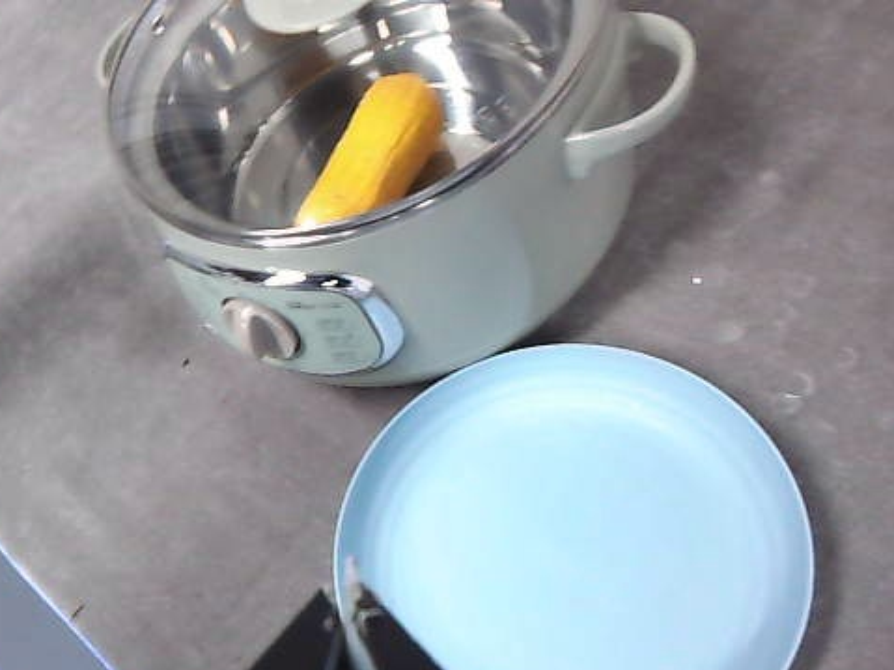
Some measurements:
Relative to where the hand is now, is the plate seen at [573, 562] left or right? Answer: right
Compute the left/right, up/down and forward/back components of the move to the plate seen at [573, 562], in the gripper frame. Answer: right by 103 mm, down by 114 mm, forward by 218 mm
